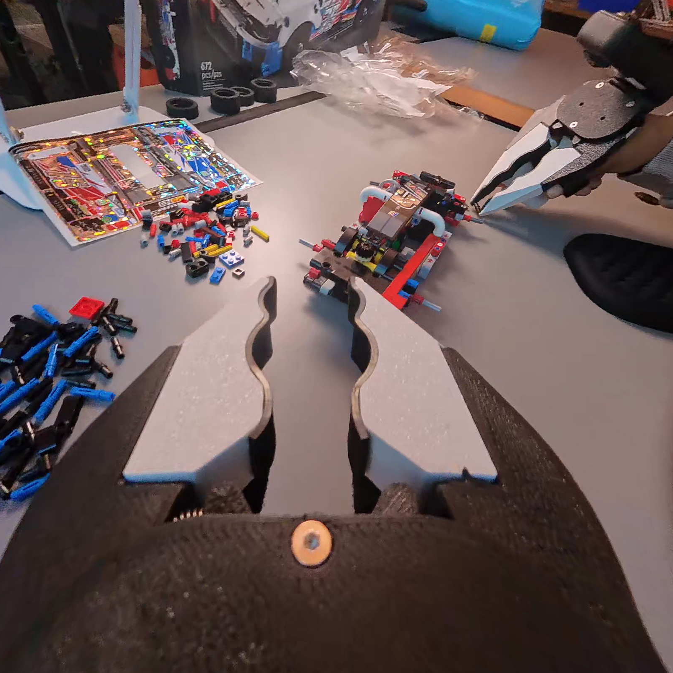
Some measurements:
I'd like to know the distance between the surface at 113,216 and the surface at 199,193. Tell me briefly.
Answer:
That's roughly 0.087 meters.
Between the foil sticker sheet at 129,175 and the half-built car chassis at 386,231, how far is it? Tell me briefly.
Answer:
About 0.280 meters, straight-line.
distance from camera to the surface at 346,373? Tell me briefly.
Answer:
It's about 0.245 meters away.
